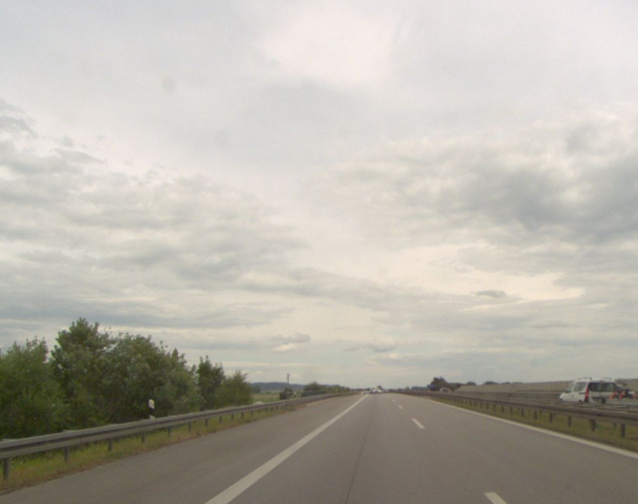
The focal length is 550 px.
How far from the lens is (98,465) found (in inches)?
461

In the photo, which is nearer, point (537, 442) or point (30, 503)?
point (30, 503)

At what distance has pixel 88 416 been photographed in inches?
918

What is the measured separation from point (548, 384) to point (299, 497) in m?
69.6

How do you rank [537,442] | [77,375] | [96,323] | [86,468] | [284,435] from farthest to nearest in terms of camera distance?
[96,323] > [77,375] > [284,435] > [537,442] > [86,468]

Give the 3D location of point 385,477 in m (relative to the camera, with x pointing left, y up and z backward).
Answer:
(-1.19, -3.94, -9.09)

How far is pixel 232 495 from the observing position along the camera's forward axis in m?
8.10

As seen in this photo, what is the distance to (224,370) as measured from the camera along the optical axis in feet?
131

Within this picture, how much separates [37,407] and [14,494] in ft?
40.7

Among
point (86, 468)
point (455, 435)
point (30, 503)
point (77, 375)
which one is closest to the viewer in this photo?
point (30, 503)

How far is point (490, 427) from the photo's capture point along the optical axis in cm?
1838

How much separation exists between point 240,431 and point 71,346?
970 centimetres

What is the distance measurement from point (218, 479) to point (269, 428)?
40.0 ft

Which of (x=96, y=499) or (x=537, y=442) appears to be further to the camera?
(x=537, y=442)

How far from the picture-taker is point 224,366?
4003 centimetres

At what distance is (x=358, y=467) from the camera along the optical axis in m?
10.4

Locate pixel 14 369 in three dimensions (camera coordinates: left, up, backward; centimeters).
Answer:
(1146, -455, -2174)

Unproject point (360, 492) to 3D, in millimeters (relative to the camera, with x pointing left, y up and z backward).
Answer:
(-629, -3669, -7910)

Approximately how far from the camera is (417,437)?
1577 cm

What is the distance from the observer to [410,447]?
43.1ft

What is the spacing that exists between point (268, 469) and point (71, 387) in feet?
50.8

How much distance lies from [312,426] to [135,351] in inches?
350
